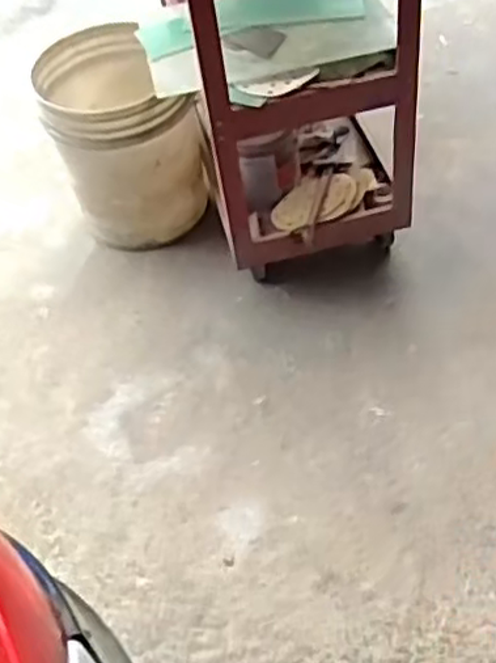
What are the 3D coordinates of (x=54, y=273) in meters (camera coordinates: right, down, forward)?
(-0.371, -0.113, 1.637)

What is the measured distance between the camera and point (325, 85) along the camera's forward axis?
1.248m

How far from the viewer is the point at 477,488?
49.76 inches

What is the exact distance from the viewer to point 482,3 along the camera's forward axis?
1929 mm

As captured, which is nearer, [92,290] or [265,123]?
[265,123]

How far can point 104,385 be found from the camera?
58.18 inches

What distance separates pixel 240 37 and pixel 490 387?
70.4cm

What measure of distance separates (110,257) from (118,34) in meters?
0.415

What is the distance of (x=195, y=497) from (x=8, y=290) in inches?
22.51

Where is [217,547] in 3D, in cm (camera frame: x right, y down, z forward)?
(-4.4, 32.2, 129.2)

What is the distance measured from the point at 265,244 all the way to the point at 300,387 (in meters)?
0.259

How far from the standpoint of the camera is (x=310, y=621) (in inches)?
47.01

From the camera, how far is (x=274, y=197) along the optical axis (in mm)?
1588

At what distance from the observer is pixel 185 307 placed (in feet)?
5.127

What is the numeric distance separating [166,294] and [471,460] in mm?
636

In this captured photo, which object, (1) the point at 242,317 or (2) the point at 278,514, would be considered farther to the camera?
(1) the point at 242,317

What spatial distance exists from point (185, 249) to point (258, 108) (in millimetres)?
446

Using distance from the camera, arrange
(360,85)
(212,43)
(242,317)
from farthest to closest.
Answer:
(242,317) → (360,85) → (212,43)

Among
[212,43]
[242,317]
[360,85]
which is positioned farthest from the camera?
[242,317]

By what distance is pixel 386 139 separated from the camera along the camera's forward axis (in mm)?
1378

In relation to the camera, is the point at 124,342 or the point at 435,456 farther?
the point at 124,342

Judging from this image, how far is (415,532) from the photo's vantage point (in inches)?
48.99

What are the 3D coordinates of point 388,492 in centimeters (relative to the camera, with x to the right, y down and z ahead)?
(21.3, 24.2, 127.7)
